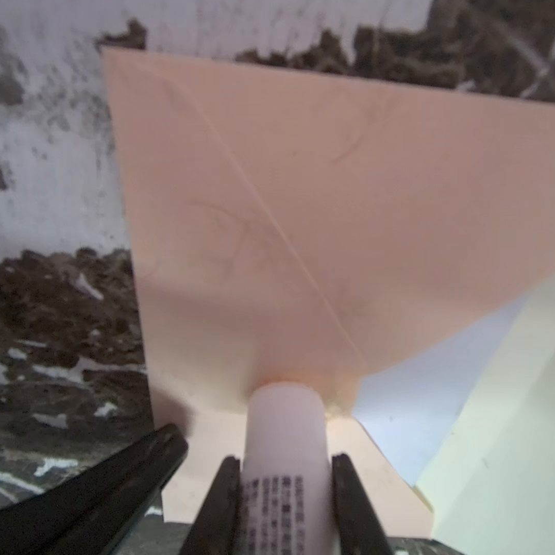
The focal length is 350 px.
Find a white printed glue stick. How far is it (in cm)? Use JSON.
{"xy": [287, 523], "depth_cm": 7.3}
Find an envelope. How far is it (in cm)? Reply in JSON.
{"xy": [366, 227], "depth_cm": 7.7}
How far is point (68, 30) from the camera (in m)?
0.061
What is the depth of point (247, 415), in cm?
9.8
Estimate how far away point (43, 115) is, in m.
0.068
